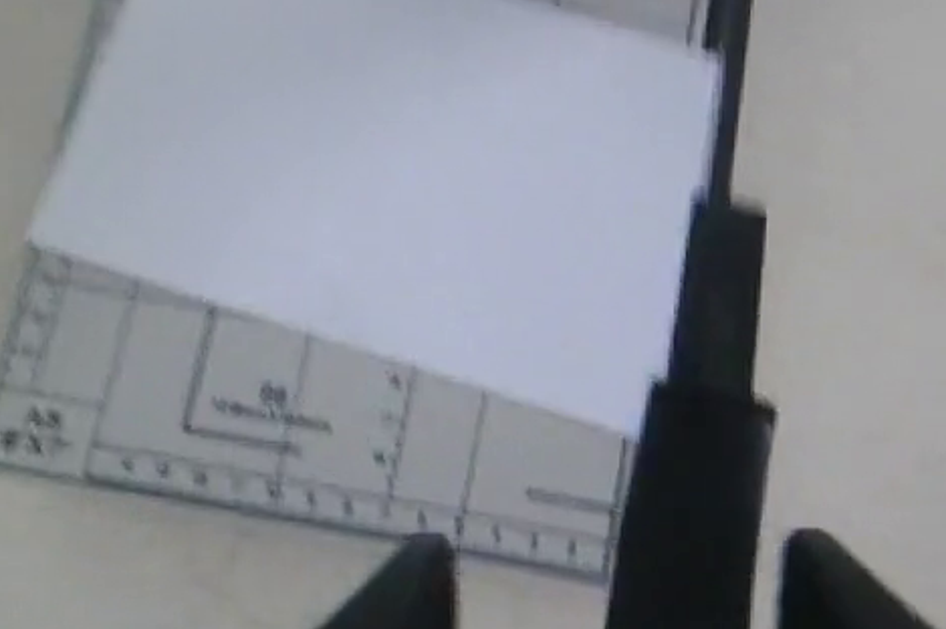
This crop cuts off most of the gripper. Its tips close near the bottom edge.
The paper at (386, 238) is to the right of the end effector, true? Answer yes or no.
No.
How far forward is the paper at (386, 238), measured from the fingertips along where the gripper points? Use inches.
Approximately 6.9 inches.
